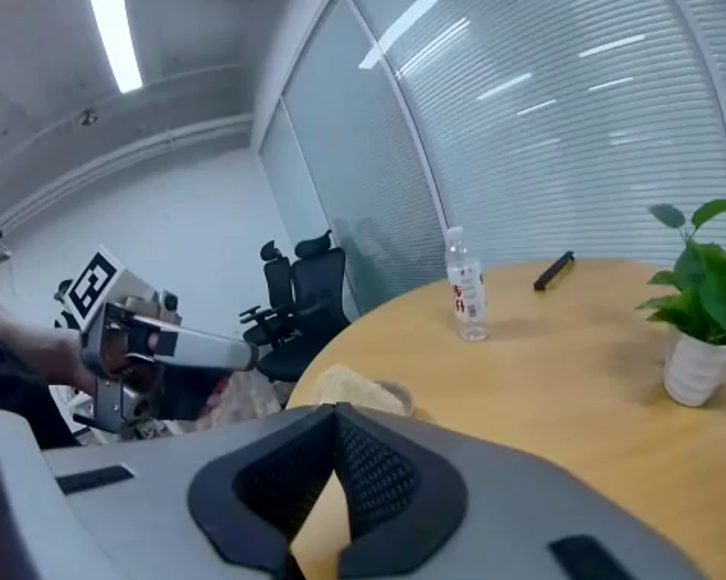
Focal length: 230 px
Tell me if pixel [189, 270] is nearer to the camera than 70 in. no
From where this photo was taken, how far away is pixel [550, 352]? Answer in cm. Its depth is about 33.3 cm.
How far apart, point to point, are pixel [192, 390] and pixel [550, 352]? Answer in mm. About 500 mm, straight-line.
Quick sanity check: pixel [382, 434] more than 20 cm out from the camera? no
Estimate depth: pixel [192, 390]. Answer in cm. I'd say 15.7 cm.
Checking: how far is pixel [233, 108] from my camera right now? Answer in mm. Roughly 2149 mm.
